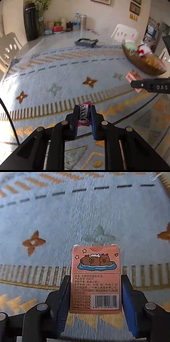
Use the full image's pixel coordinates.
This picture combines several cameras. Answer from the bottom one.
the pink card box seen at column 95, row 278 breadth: 3.9cm
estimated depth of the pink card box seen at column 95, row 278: 10.7cm
